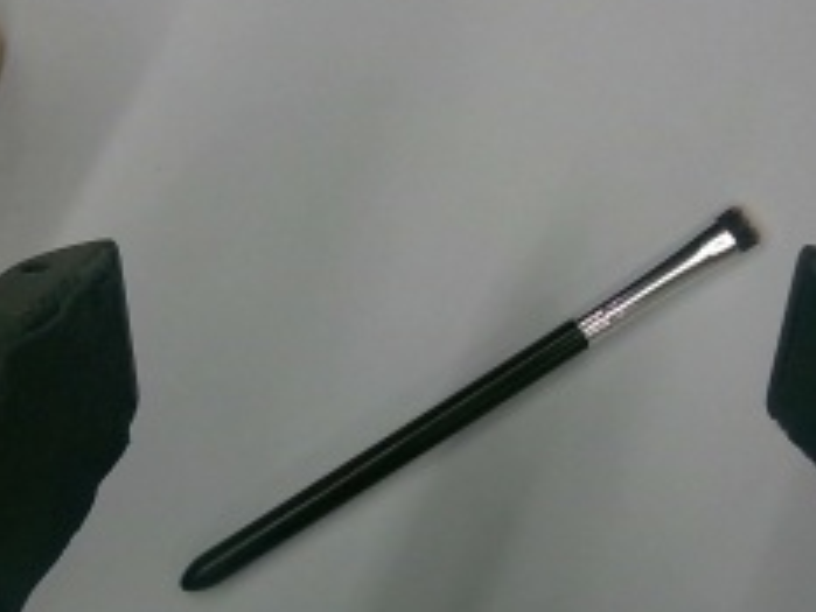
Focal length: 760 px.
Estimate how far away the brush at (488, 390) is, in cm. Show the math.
Real size: about 15.2 cm
Endpoints: (184, 590), (747, 222)
Apparent size = sqrt((747 - 184)^2 + (590 - 222)^2) = 673 px
Distance from the camera = focal length * real size / apparent size = 760 * 15.2 / 673 = 17.2 cm
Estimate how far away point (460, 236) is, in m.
0.180
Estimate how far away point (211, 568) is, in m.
0.166
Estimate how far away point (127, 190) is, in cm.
18.7
